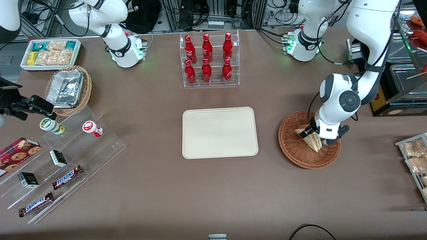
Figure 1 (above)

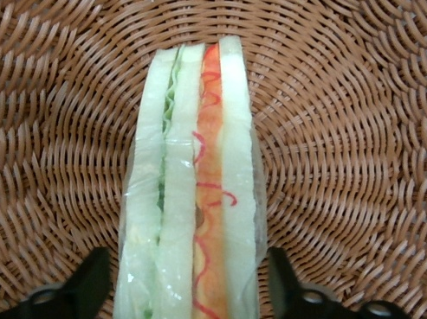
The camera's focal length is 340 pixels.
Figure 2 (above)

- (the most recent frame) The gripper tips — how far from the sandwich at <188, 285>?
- It measures 5.5cm.
